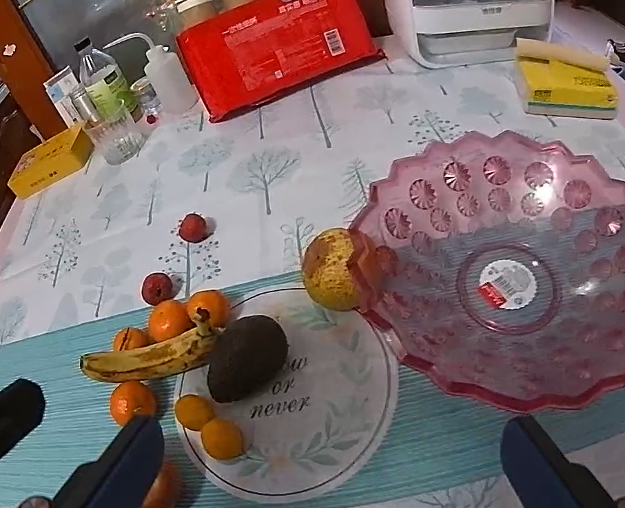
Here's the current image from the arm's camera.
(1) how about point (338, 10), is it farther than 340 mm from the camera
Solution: yes
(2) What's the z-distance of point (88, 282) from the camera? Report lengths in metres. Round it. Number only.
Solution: 0.49
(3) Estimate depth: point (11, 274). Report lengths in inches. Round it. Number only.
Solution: 22
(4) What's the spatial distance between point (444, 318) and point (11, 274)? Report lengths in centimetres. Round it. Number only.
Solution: 64
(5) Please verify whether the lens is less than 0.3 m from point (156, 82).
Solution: no
